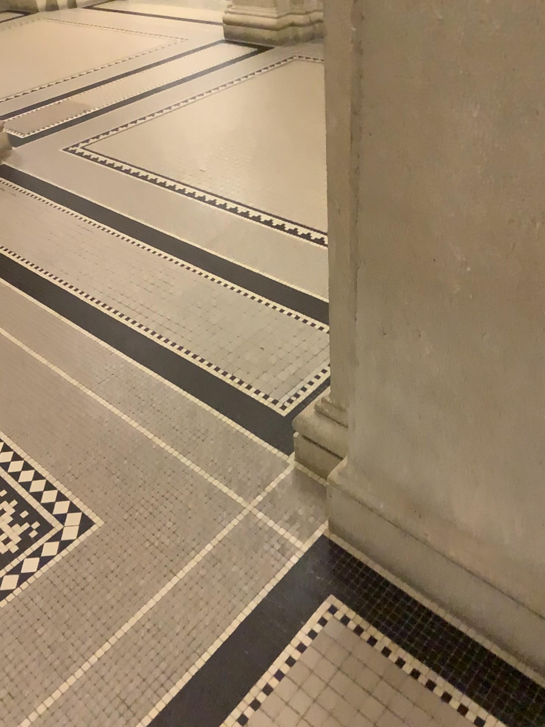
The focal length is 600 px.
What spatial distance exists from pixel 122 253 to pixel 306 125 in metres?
1.76

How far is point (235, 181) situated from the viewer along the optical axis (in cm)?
337

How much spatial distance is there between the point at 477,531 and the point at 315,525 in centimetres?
50

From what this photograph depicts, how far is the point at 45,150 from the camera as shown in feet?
13.0

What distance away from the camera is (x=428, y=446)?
1223 millimetres

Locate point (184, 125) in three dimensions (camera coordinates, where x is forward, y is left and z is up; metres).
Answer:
(4.16, 0.60, 1.59)

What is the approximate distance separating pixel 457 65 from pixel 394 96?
104 mm

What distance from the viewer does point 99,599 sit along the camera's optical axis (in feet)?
5.00

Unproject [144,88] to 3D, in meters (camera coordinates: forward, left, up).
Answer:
(4.91, 1.03, 2.18)

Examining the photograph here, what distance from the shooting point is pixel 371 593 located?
1475mm

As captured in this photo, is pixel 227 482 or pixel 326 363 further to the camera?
pixel 326 363

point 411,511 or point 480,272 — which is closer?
point 480,272

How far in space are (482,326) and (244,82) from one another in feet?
14.5

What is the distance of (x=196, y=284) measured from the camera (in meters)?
2.61

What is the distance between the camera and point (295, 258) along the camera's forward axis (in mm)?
2695

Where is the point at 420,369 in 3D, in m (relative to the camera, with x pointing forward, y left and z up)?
(1.12, -0.28, -0.02)

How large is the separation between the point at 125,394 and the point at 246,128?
2539 millimetres

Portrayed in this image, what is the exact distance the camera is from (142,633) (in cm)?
145

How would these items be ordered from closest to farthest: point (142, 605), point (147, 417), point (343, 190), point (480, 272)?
point (480, 272), point (343, 190), point (142, 605), point (147, 417)

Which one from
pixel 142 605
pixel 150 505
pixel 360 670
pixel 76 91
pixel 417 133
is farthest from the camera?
pixel 76 91

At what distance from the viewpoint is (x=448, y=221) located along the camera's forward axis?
90 cm

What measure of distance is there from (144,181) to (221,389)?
73.7 inches
